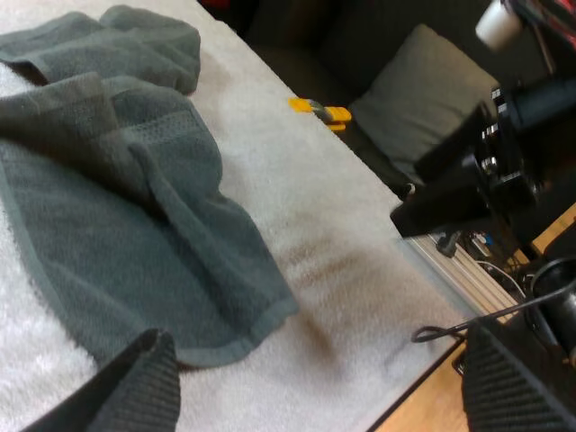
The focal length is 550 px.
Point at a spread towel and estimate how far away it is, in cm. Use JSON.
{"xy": [117, 235], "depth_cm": 41.6}
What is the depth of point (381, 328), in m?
0.47
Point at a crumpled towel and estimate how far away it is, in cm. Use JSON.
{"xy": [117, 35], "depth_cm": 57.5}
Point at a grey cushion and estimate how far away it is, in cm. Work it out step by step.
Location: (423, 82)
Endpoints: (382, 149), (463, 54)
Apparent span = sqrt((463 - 382)^2 + (149 - 54)^2) = 125 px
Real span ≈ 27.5 cm
Depth = focal length * real span / apparent span = 550 * 27.5 / 125 = 121.0 cm
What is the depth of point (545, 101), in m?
0.32
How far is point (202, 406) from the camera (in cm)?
34.1
